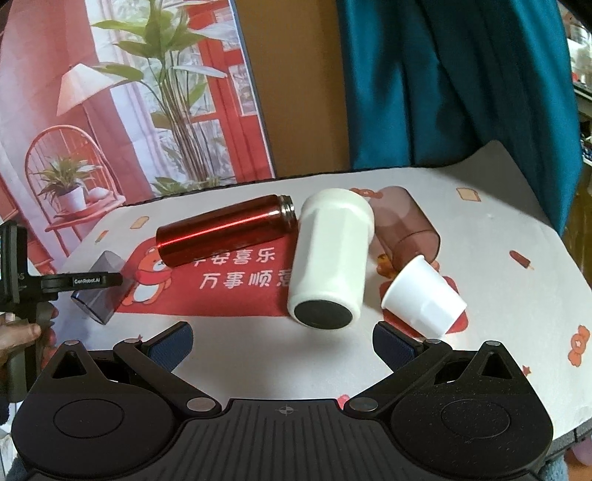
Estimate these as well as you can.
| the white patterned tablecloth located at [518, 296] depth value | 23.9cm. |
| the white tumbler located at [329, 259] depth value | 24.7cm. |
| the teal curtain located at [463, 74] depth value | 28.3cm. |
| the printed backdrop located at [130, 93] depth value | 56.7cm. |
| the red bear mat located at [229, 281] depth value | 35.4cm. |
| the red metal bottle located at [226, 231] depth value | 37.0cm. |
